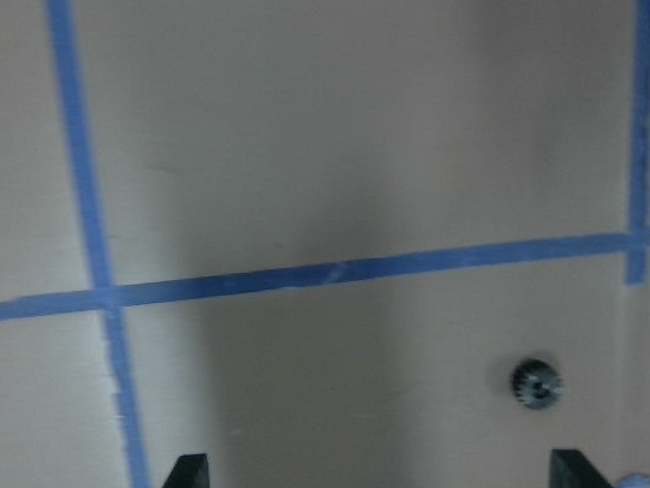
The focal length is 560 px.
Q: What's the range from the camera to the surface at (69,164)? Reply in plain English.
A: Seen from the camera, the surface at (69,164) lies at a depth of 24.5 cm.
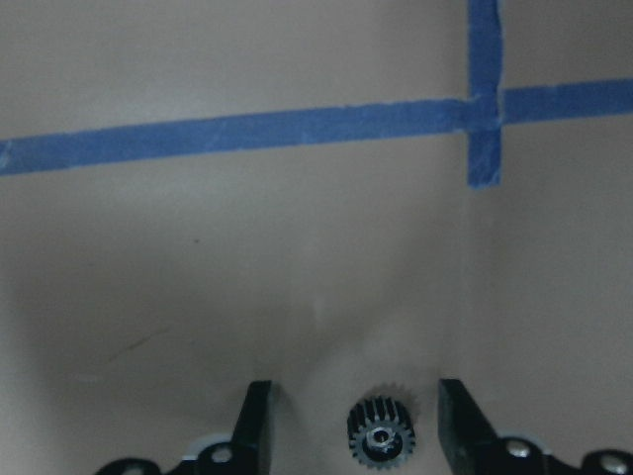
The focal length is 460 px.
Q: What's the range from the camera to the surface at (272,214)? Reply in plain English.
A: Seen from the camera, the surface at (272,214) lies at a depth of 13.9 cm.
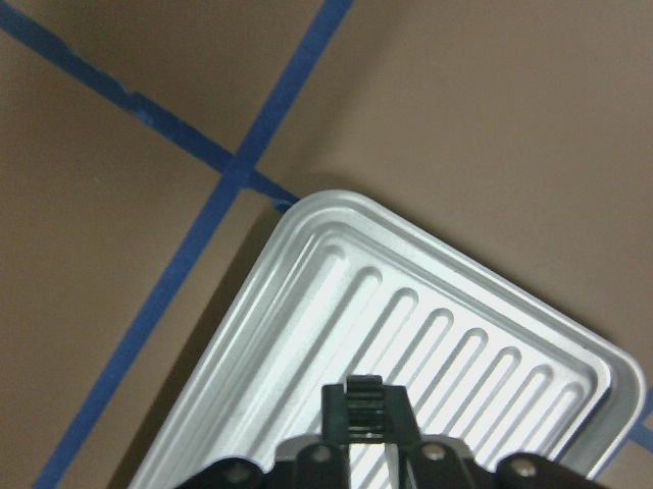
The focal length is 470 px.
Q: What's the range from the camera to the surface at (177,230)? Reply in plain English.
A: Seen from the camera, the surface at (177,230) lies at a depth of 22.5 cm.
